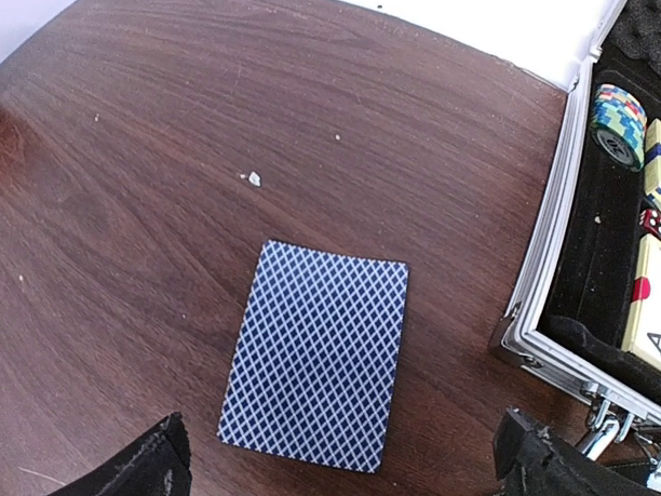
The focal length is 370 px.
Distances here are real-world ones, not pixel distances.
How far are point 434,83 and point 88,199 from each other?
8.35 inches

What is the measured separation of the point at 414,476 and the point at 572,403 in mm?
78

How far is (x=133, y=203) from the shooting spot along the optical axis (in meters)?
0.167

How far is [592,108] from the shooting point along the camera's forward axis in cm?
16.3

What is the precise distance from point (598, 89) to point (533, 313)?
0.545ft

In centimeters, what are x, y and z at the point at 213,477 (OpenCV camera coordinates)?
(-4.6, 8.8, 11.8)

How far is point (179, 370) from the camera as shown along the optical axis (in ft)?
0.444

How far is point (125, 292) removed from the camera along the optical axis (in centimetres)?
14.8

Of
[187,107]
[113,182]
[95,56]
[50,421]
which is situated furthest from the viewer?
[95,56]

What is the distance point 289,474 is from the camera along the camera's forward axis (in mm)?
119

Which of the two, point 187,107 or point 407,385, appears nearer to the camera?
point 407,385

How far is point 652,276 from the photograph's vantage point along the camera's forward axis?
12.4 cm

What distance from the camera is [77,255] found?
0.510 feet

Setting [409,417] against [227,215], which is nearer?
[409,417]

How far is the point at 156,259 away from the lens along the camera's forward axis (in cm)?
15.5

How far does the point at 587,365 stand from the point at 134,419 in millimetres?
175

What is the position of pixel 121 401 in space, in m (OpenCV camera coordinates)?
(-0.088, 0.065, 0.128)

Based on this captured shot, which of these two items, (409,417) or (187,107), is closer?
(409,417)

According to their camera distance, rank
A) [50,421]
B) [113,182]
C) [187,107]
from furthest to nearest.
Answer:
[187,107] > [113,182] > [50,421]

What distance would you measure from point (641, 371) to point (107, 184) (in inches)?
10.21

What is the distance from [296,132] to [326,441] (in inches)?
5.77

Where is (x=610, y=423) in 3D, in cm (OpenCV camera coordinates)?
(10.4, 6.6, 9.8)

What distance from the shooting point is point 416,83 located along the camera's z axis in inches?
7.96
